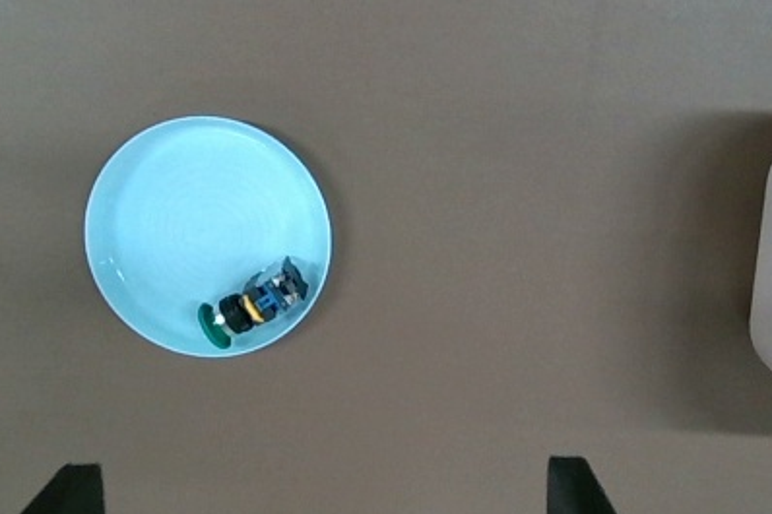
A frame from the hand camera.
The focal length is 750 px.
### In the image, should the plate located at 171,212 move up or down to reach the switch?
A: down B: up
A

### Which side of the plate located at 171,212 are the jaws on in the picture, left or right?
A: right B: left
A

### Is my hand over to the left of the switch?
A: No B: Yes
A

